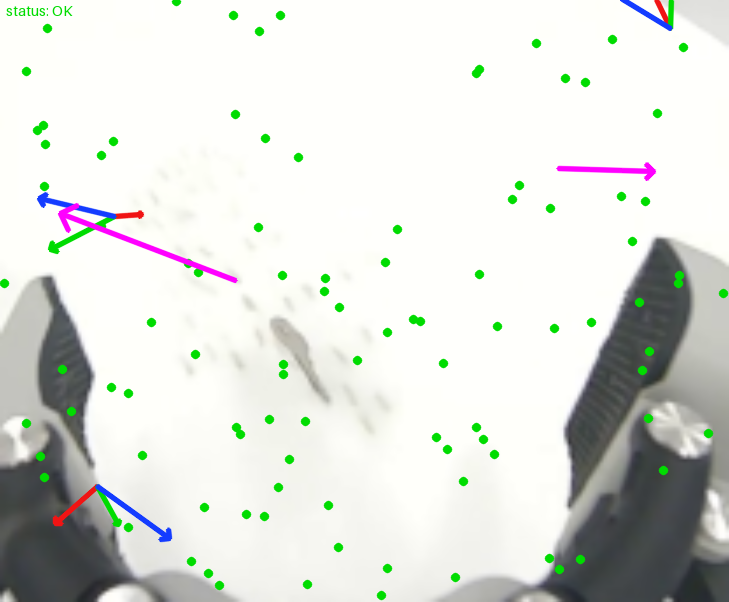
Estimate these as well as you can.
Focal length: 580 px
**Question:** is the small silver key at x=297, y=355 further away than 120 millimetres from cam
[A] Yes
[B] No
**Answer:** A

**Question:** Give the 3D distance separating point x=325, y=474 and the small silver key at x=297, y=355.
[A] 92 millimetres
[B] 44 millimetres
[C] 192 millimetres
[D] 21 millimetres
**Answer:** B

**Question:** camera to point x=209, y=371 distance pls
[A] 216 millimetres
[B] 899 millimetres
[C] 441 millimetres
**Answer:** A

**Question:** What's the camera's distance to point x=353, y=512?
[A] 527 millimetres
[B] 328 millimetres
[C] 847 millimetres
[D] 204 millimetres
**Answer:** D

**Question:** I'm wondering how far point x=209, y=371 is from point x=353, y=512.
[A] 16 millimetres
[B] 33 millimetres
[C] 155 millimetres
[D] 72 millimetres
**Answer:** D

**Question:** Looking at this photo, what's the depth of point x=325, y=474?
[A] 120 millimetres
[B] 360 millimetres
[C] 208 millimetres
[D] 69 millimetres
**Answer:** C

